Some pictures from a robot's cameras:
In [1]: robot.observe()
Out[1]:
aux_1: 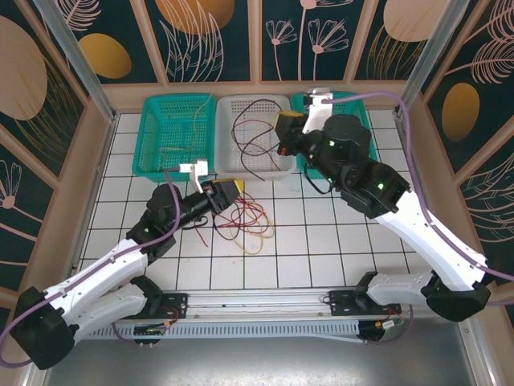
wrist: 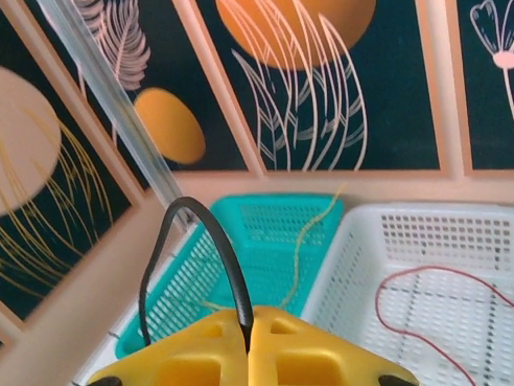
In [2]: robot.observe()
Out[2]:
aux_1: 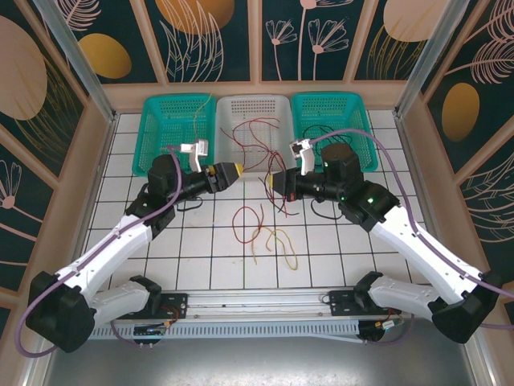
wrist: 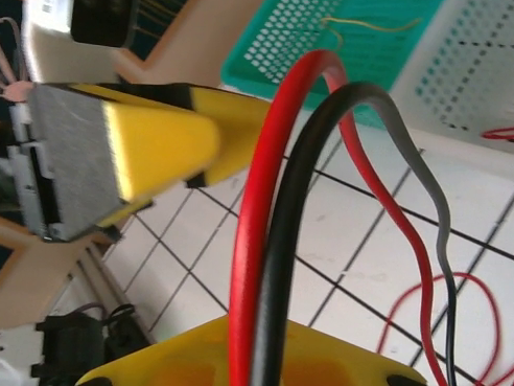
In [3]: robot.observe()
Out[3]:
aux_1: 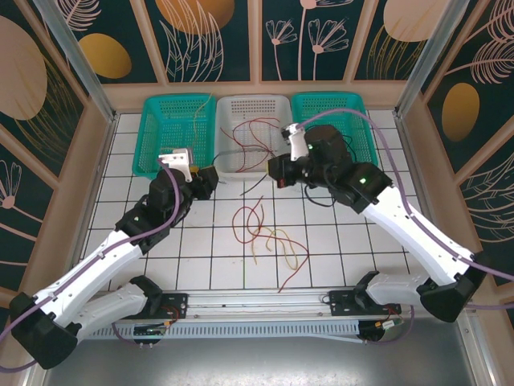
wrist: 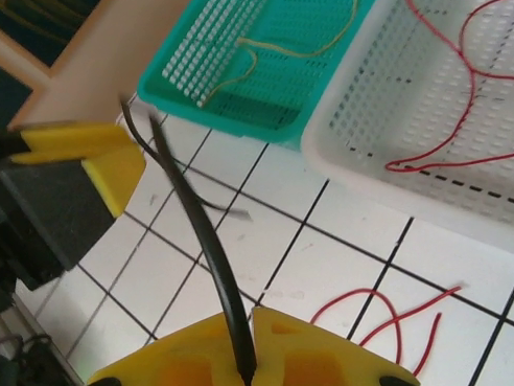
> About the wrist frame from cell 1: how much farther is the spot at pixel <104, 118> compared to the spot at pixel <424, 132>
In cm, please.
23 cm.
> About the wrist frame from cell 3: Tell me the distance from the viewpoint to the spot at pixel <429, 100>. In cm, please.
45 cm.
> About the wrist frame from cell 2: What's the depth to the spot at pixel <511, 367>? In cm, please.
31 cm.
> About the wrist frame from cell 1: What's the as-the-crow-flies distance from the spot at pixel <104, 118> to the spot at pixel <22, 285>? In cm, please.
35 cm.
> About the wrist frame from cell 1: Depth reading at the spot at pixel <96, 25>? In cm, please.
74 cm.
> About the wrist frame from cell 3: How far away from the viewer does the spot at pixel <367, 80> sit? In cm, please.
41 cm.
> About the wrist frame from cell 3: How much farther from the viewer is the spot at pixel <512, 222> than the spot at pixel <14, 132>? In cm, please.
13 cm.
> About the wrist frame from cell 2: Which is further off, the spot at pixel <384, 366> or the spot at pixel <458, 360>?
The spot at pixel <458, 360>.
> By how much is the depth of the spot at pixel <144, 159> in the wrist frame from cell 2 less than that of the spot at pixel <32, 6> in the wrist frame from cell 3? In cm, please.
46 cm.
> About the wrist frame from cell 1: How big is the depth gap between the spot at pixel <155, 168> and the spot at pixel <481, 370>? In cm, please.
42 cm.
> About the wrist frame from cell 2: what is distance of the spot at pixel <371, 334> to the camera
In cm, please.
39 cm.
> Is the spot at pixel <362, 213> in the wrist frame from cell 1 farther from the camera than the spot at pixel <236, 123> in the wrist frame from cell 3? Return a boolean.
True
